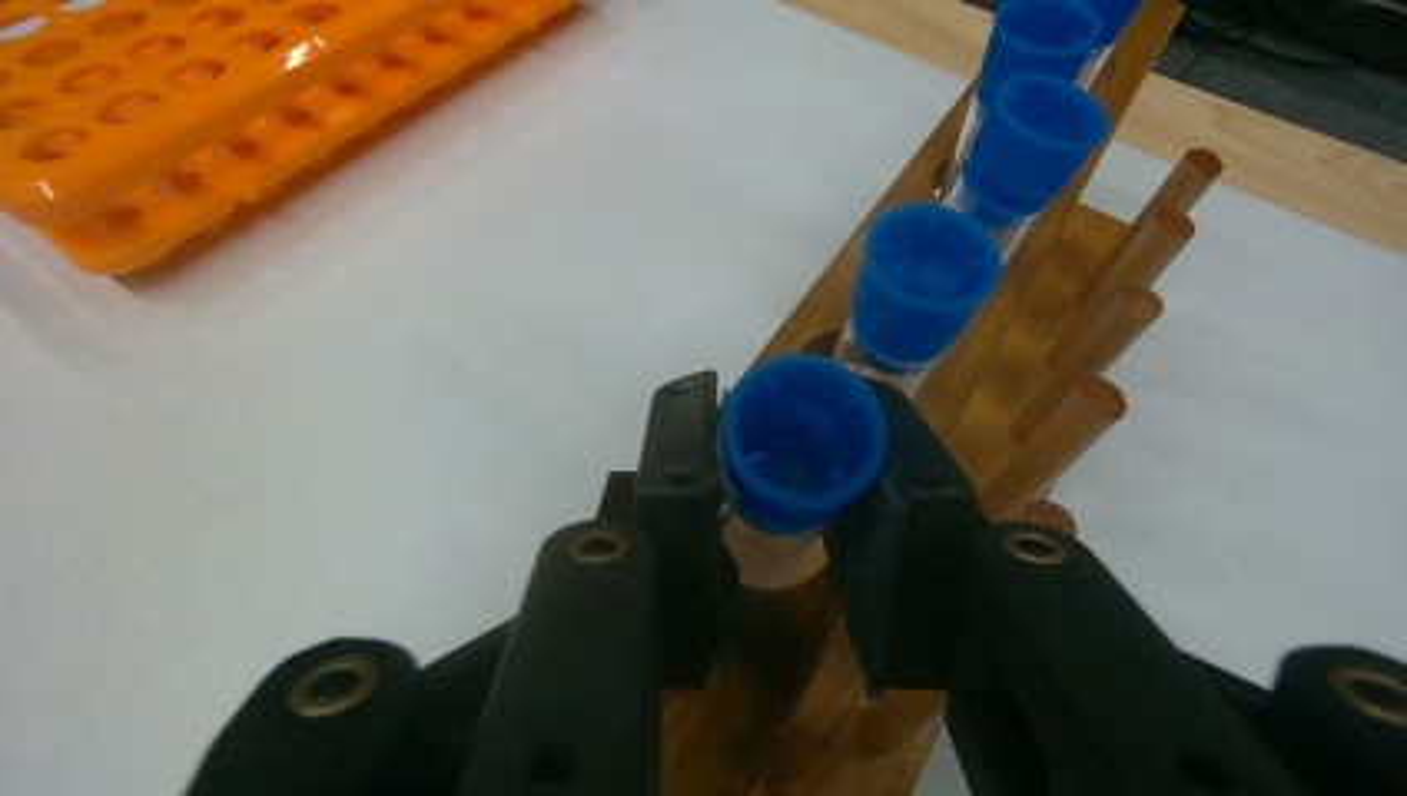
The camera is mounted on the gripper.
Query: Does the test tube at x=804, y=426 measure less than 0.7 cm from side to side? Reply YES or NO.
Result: NO.
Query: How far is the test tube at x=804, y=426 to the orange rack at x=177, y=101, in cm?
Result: 24.0
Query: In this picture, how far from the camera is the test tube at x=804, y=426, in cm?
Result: 8.5
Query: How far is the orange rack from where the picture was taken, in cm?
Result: 22.1
